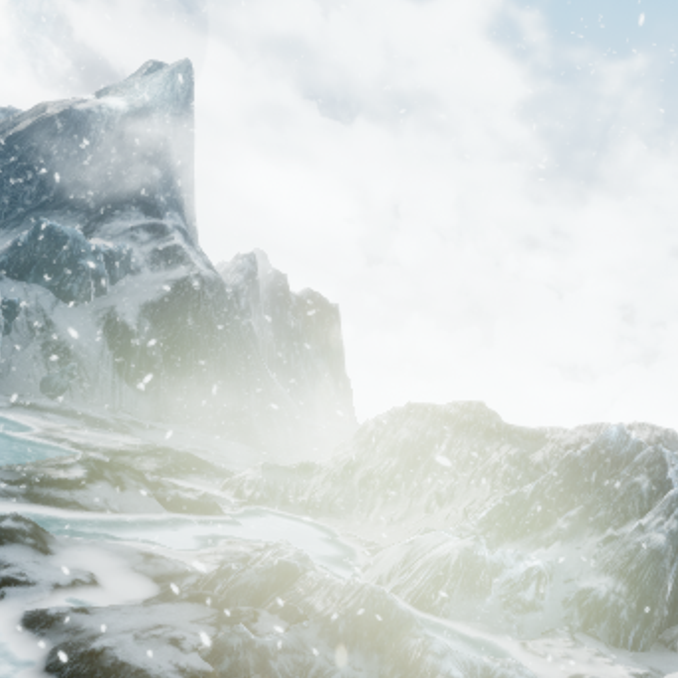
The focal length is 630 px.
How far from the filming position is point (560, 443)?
21.6m

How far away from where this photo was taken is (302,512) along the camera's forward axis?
1962 cm

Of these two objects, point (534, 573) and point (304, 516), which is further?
point (304, 516)

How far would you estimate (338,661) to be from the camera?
22.9 feet

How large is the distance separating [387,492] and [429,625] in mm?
9463

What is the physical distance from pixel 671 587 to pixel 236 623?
35.4 ft

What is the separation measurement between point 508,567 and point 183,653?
8948 mm

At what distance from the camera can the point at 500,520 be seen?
16.2m

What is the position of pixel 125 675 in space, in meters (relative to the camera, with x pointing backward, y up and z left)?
(-6.11, -3.25, 2.01)

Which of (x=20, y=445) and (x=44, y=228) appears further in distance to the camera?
(x=44, y=228)

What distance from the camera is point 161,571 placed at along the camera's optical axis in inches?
392

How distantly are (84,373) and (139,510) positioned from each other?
23897mm

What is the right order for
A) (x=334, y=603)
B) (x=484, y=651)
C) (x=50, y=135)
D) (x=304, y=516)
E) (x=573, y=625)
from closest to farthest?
(x=334, y=603) → (x=484, y=651) → (x=573, y=625) → (x=304, y=516) → (x=50, y=135)

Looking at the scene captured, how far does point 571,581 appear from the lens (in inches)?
527

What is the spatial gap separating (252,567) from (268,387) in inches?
1521

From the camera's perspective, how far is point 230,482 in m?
20.4

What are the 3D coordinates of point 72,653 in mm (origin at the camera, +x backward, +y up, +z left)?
(-6304, -3098, 2561)

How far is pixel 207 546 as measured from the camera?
13300mm

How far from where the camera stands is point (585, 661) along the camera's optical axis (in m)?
10.3

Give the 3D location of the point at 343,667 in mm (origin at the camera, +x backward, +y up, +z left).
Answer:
(-6911, -3748, -68)

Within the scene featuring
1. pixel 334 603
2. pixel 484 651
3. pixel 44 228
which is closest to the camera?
pixel 334 603

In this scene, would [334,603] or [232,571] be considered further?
[232,571]

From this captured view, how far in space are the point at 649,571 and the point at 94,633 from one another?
38.5 ft
